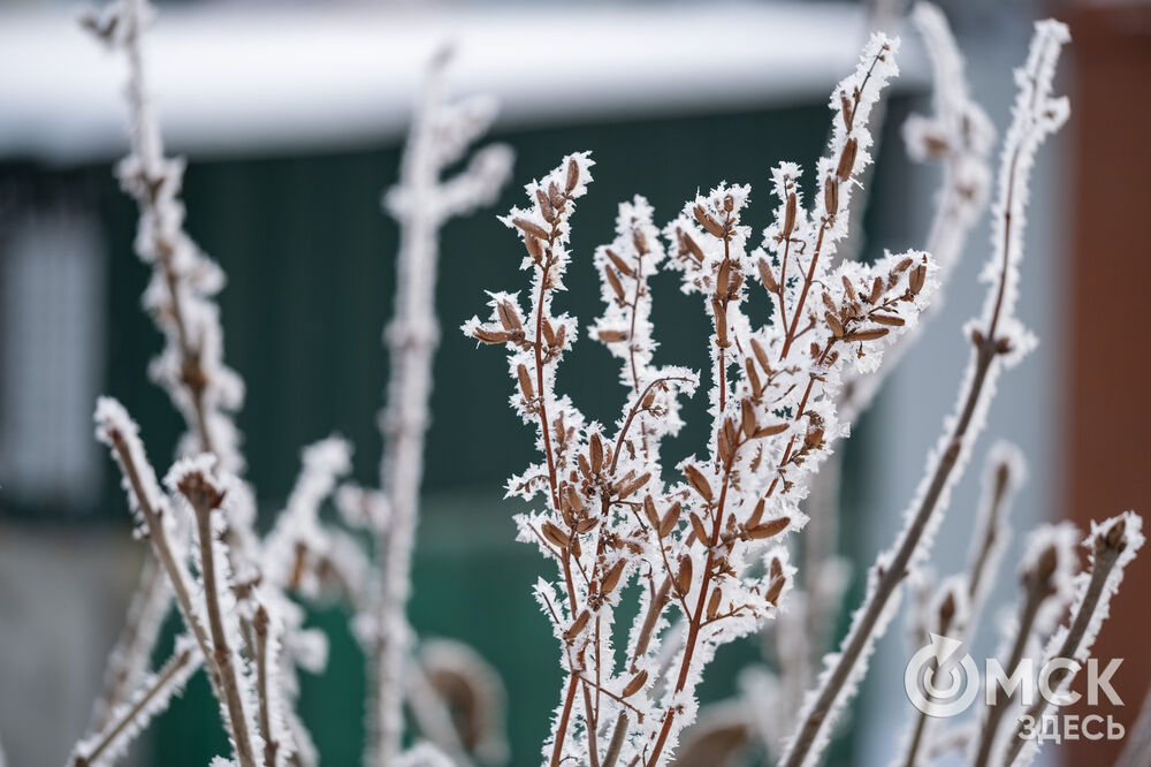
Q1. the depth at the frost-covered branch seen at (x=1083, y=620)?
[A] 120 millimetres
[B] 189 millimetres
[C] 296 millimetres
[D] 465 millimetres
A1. D

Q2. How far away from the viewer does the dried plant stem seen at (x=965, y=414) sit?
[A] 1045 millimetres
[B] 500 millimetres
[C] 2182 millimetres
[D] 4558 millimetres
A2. B

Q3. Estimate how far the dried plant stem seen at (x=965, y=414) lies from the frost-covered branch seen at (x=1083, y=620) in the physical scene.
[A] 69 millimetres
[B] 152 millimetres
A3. A

